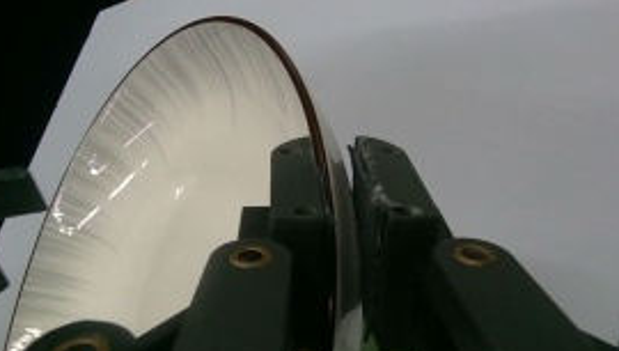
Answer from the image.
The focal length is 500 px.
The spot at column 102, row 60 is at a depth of 53 cm.
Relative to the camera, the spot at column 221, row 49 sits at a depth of 16 cm.
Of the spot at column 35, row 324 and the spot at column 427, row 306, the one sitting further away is the spot at column 35, row 324.
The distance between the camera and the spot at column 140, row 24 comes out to 50 cm.
